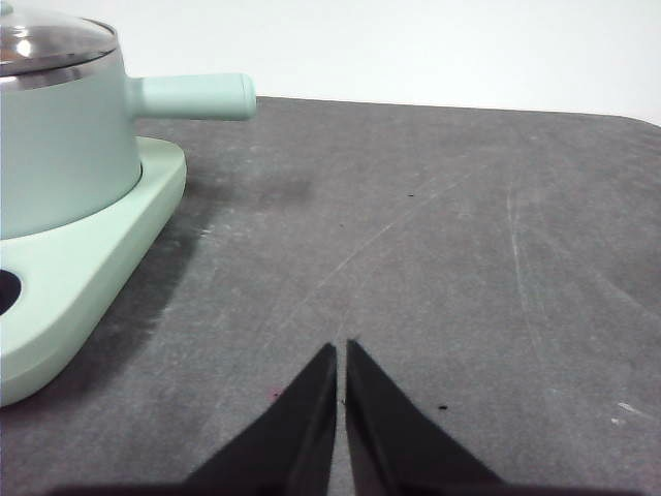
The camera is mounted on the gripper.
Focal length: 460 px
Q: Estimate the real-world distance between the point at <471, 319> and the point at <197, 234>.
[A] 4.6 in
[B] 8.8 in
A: B
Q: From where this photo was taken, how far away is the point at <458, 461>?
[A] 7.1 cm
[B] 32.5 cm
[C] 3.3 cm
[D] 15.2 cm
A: A
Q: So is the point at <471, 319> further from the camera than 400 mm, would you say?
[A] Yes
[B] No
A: B
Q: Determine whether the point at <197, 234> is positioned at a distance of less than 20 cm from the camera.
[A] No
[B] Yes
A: A
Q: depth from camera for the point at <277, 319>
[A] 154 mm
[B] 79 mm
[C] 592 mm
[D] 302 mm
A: D
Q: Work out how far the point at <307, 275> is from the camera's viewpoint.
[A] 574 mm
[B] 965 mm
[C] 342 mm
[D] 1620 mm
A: C
